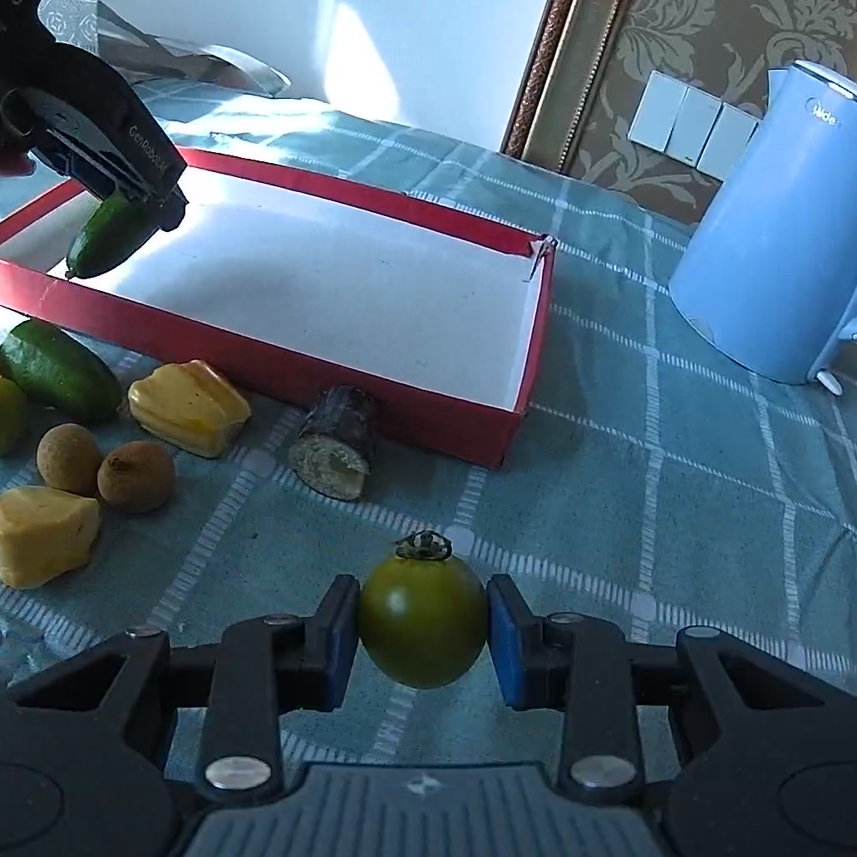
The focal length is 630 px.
More than 10 mm wide: is that true of the green tomato? Reply YES or NO.
YES
Check which of the whole cucumber and the green tomato is farther from the camera.
the whole cucumber
Which one is closer up, the red tray or the blue kettle?
the red tray
